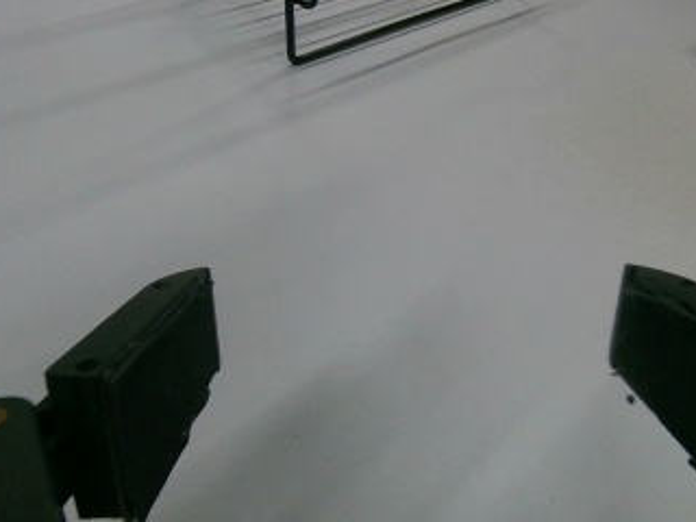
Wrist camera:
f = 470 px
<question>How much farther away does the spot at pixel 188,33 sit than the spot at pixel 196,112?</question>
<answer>0.041 m.</answer>
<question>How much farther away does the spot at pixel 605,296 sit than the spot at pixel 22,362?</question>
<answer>0.031 m.</answer>
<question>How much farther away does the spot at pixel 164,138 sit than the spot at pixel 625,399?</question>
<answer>0.058 m.</answer>
